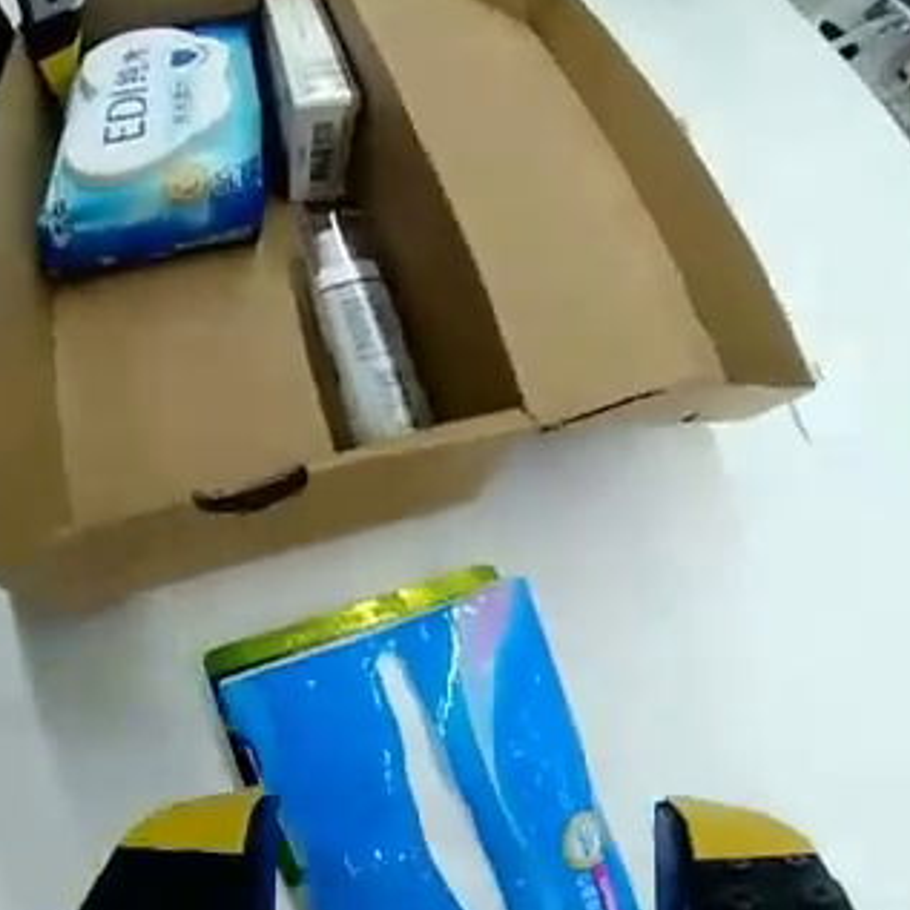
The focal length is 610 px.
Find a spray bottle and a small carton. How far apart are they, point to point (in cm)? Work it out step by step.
Spray bottle: at (357, 328), depth ≈ 21.5 cm
Small carton: at (311, 87), depth ≈ 19.6 cm
Offset in the image plane ≈ 11.0 cm
Depth offset = 21.5 - 19.6 = 1.9 cm
Total distance = sqrt(offset in the image plane^2 + depth offset^2) = sqrt(11.0^2 + 1.9^2) = 11.2 cm
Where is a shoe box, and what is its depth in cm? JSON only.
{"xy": [176, 377], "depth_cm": 22.3}
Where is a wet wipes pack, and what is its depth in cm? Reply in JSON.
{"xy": [159, 139], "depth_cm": 18.2}
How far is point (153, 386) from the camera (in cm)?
22.0
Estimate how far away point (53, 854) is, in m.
0.17
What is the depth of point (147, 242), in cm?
21.0
